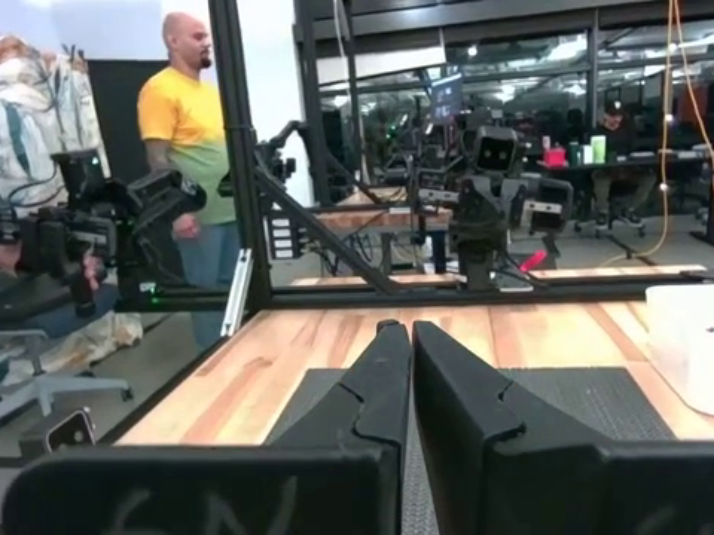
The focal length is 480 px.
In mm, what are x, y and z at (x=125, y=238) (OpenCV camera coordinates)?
(-386, -49, 816)

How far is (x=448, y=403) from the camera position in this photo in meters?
0.075

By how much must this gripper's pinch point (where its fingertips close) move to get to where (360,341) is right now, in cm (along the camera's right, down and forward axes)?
(-0.8, 8.2, 54.6)

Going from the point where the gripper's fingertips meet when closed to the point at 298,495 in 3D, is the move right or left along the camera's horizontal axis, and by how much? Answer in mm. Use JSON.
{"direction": "left", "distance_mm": 18}

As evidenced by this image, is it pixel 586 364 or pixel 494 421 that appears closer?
pixel 494 421

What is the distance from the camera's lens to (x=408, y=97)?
14.084ft

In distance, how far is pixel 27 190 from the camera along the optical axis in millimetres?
2505

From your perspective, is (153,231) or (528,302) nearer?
(528,302)

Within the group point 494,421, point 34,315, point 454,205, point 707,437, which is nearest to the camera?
point 494,421

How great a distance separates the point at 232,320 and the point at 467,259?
1.227ft

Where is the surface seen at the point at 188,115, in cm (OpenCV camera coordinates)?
(-62.9, -57.0, 181.5)

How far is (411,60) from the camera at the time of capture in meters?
4.510

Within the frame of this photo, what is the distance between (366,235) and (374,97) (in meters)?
2.887

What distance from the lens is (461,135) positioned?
599 millimetres

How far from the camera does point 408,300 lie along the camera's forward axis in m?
0.770

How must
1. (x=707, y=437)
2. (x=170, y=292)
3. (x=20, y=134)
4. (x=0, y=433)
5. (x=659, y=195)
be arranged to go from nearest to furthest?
(x=707, y=437)
(x=170, y=292)
(x=0, y=433)
(x=20, y=134)
(x=659, y=195)

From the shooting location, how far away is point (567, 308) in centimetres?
70.1

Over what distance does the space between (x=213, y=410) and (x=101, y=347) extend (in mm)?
2685

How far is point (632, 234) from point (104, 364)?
4492 mm

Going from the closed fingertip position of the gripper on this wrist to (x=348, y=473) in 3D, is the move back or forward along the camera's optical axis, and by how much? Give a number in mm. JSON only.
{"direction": "back", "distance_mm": 75}

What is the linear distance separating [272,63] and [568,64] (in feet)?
8.324

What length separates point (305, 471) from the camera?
3.5cm

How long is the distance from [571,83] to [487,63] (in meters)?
0.762

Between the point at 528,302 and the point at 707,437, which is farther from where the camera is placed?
the point at 528,302

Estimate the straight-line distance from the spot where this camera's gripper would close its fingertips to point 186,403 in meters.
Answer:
0.487

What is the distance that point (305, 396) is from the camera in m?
0.522

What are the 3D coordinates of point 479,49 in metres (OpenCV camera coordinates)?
(1.111, -1.969, 4.296)
